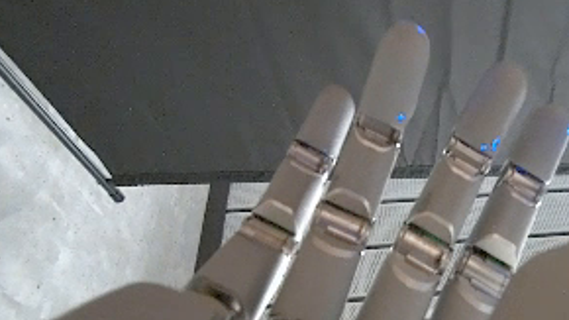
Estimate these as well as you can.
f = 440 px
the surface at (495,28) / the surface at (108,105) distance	650 mm
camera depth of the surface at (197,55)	771 mm
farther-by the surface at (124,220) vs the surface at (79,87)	433 mm
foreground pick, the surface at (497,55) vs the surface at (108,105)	the surface at (497,55)
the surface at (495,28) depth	637 mm
